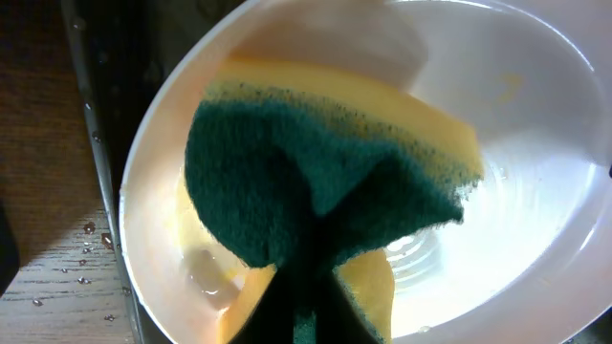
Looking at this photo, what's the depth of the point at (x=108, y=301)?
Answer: Around 0.140 m.
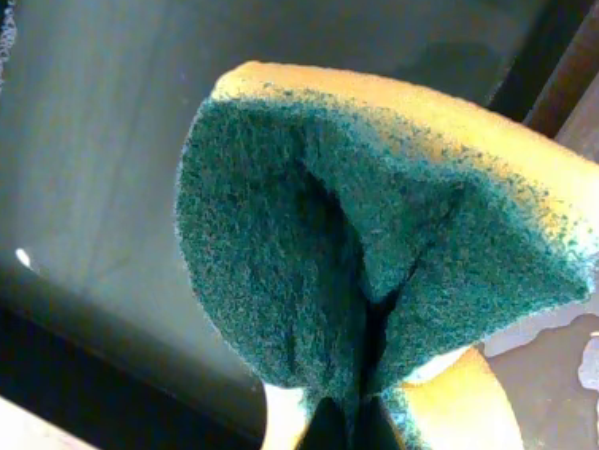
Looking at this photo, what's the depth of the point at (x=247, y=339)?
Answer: Around 0.098 m.
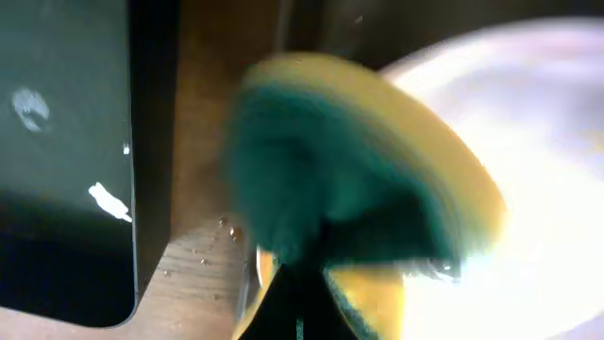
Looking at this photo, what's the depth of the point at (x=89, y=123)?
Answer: Around 0.136 m.
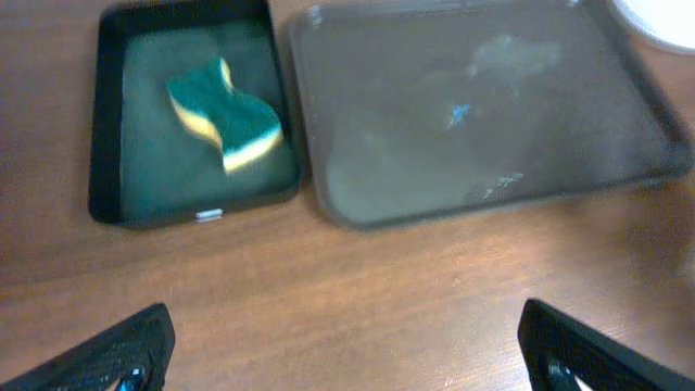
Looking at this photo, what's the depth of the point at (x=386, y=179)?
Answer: Around 0.365 m.
